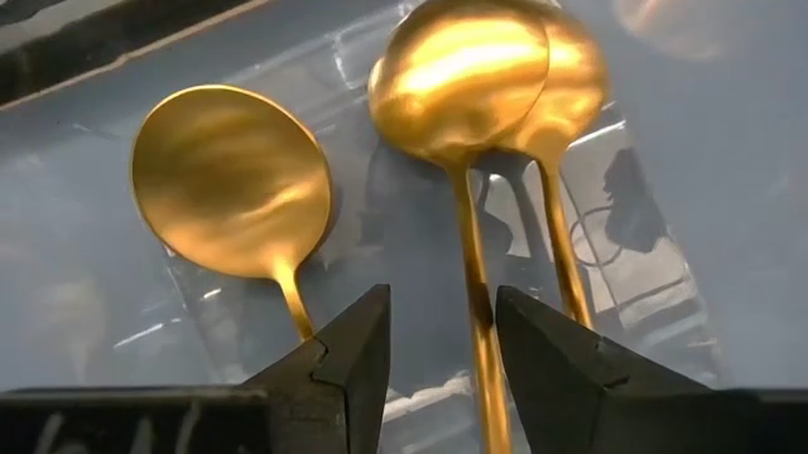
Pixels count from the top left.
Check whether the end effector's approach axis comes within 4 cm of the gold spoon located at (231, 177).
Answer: no
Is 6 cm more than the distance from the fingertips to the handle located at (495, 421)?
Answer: yes
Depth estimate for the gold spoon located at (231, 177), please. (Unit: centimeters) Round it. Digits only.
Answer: 10
